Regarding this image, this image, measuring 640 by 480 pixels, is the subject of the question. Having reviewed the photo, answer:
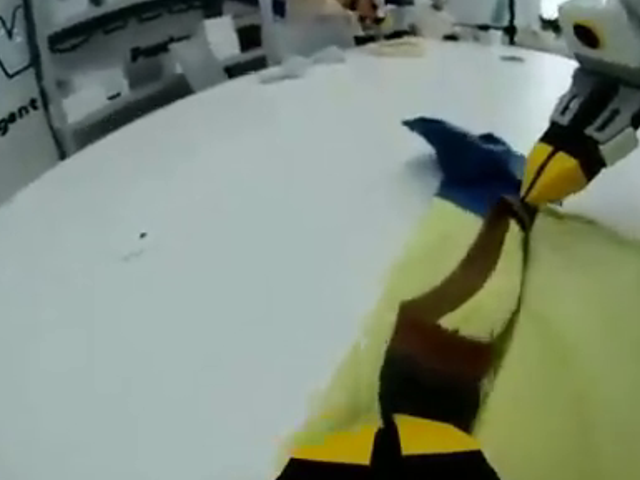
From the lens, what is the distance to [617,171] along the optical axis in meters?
0.321

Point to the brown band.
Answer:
[469,276]

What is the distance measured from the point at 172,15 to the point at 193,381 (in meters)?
2.879

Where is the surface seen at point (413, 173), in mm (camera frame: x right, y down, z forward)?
(94, -69, 348)

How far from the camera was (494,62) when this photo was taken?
0.971m

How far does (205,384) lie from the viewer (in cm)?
18.5

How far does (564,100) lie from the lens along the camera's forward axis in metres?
0.213

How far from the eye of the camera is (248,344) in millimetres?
204

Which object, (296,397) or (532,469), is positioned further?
(296,397)

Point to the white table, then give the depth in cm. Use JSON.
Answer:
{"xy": [162, 293], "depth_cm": 25.3}

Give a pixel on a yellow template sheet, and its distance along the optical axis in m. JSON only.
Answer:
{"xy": [627, 359], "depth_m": 0.141}

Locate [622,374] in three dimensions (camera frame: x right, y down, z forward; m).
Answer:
(0.170, 0.076, 0.135)

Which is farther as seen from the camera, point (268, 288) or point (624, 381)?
point (268, 288)

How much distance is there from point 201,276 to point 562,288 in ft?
0.861

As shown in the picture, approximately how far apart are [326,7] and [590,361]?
149.7 cm

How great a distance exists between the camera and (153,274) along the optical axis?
271 millimetres

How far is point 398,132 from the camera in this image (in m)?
0.448

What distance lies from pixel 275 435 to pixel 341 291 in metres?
0.104

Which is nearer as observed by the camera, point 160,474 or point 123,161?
point 160,474

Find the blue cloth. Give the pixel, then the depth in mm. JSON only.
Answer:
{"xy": [469, 156], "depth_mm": 312}

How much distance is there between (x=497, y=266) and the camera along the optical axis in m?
0.183
